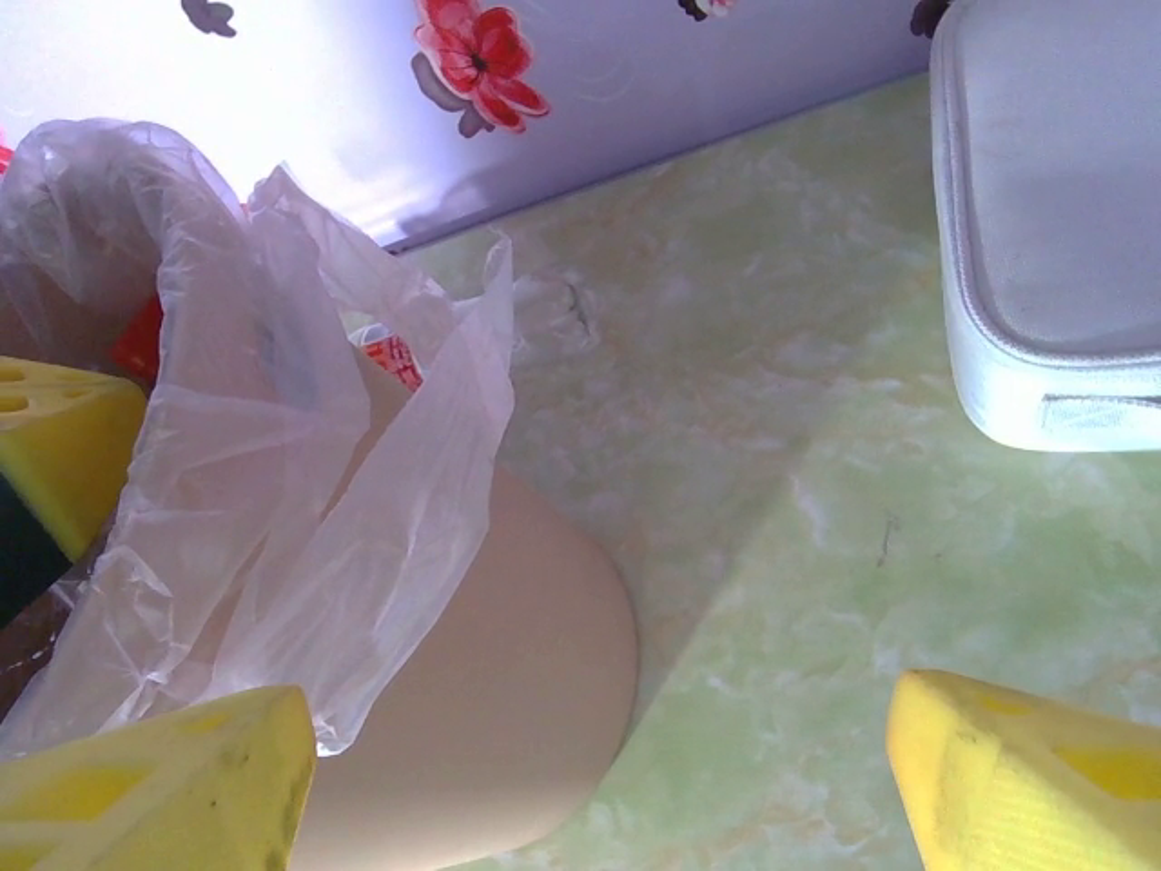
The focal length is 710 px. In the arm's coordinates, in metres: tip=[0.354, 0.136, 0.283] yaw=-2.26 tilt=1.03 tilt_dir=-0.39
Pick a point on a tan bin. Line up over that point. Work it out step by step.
Tan bin: at (490, 739)
Where the gripper would land: (880, 794)
Gap right in the picture ≈ -0.108 m
Gap up in the picture ≈ 0.017 m
Picture right, in the arm's axes = (cos(yaw), sin(yaw)) = (cos(-2.26), sin(-2.26)) = (-0.636, -0.772)
Picture up, in the arm's axes = (-sin(yaw), cos(yaw)) = (0.772, -0.636)
Move = gap right · picture right + gap up · picture up = -0.108 · (-0.636, -0.772) + 0.017 · (0.772, -0.636) = (0.082, 0.073) m
New position = tip + move = (0.354, 0.136) + (0.082, 0.073) = (0.436, 0.209) m
Distance to move = √(0.082² + 0.073²) = 0.110 m
Lined up before the move (within 0.02 m)? 0.110 ≥ 0.02, so no
